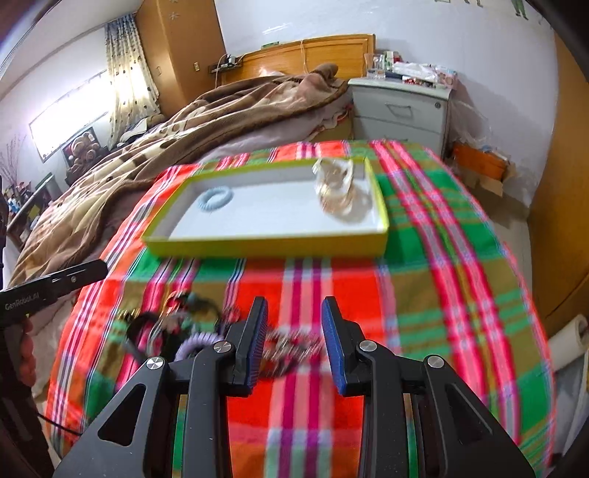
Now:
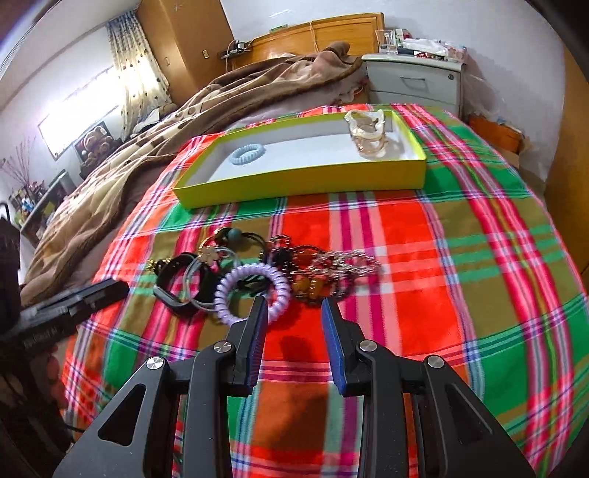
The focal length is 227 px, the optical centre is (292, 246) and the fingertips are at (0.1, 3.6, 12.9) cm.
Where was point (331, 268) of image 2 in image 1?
[275, 349]
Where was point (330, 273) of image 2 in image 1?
[272, 355]
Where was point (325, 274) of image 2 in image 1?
[269, 355]
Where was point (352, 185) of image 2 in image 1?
[309, 254]
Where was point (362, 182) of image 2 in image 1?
[321, 249]
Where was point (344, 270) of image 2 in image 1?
[287, 350]
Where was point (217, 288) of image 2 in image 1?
[176, 351]
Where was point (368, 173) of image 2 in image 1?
[326, 242]
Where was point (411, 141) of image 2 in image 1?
[378, 199]
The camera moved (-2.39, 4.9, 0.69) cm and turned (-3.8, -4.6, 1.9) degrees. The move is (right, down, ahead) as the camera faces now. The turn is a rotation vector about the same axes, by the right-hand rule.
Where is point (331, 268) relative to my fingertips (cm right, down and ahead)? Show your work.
Same point in image 1: (275, 349)
Lens distortion: too large to triangulate
Depth ≈ 15.0 cm
Right of the camera = (x − centre x) × depth / focal length = (331 − 292) × 15.0 / 227 = 2.6 cm
Down from the camera = (y − centre y) × depth / focal length = (268 − 246) × 15.0 / 227 = 1.5 cm
From the fingertips = (right, down, depth) − fingertips = (2.6, 1.5, 15.0) − (0.1, 3.6, 12.9) = (2.5, -2.1, 2.1) cm
Between the fingers? no
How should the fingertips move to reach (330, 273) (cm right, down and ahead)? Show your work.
Same point in image 1: (272, 355)
Lens distortion: too large to triangulate
Depth ≈ 14.4 cm
Right of the camera = (x − centre x) × depth / focal length = (330 − 292) × 14.4 / 227 = 2.4 cm
Down from the camera = (y − centre y) × depth / focal length = (273 − 246) × 14.4 / 227 = 1.7 cm
From the fingertips = (right, down, depth) − fingertips = (2.4, 1.7, 14.4) − (0.1, 3.6, 12.9) = (2.3, -1.9, 1.5) cm
Between the fingers? no
